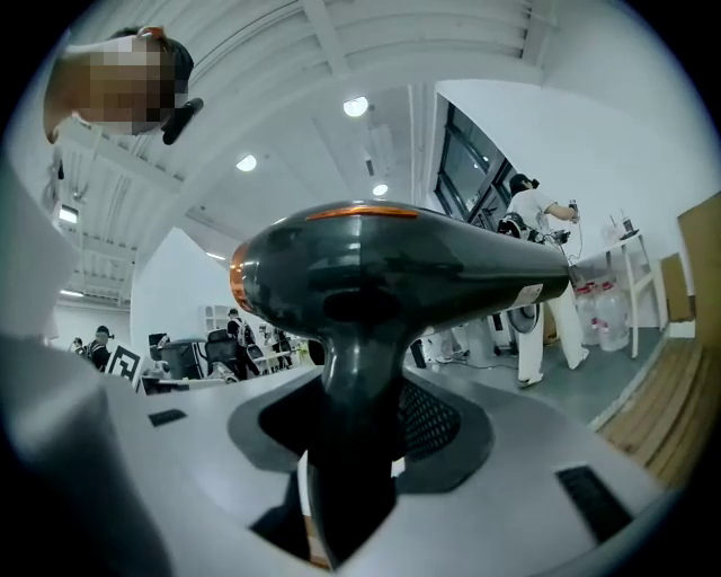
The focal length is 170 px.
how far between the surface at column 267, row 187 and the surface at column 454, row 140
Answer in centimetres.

577.6 centimetres

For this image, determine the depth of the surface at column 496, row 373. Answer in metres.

1.208 metres

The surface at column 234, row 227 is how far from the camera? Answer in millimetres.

5825 millimetres

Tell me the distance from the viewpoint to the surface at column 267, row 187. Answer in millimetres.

4869 millimetres

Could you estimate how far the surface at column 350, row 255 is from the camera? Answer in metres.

0.066 metres

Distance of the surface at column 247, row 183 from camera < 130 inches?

no

